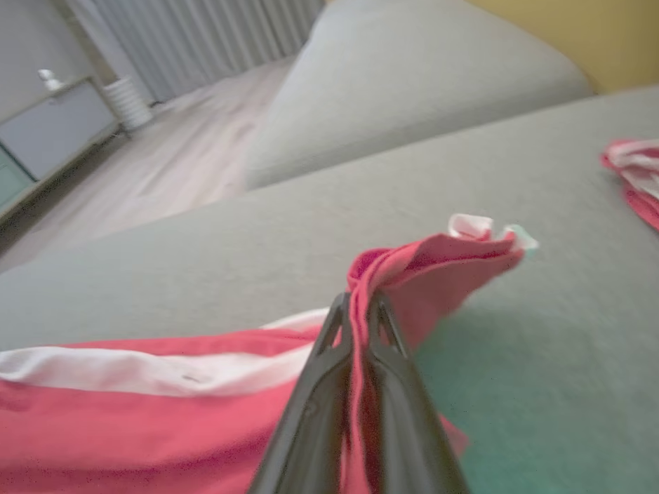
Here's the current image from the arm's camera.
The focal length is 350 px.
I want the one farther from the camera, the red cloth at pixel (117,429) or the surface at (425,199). the surface at (425,199)
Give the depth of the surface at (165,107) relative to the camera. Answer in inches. roughly 140.4 inches
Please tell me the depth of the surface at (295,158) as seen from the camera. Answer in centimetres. roughly 54.7 centimetres
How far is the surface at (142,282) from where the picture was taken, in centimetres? roughly 31.0 centimetres
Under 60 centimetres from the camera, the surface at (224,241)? yes
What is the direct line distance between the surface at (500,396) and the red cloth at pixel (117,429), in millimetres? roughly 174 millimetres
